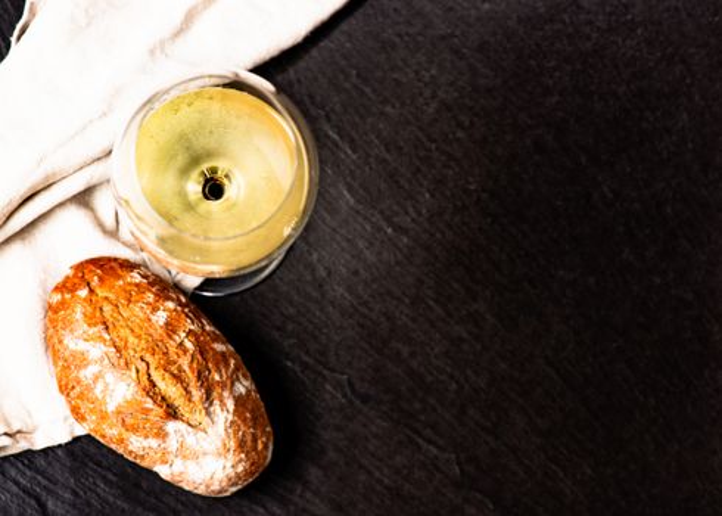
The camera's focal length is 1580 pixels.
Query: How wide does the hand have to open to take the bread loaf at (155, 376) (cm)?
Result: approximately 7.2 centimetres
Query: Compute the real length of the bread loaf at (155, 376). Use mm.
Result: approximately 123 millimetres
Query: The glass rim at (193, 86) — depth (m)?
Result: approximately 0.686 metres
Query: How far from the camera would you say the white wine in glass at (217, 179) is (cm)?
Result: approximately 69.9 centimetres
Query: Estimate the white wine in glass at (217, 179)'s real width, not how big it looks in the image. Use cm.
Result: approximately 8.9 centimetres
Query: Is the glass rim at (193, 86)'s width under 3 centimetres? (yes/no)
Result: no
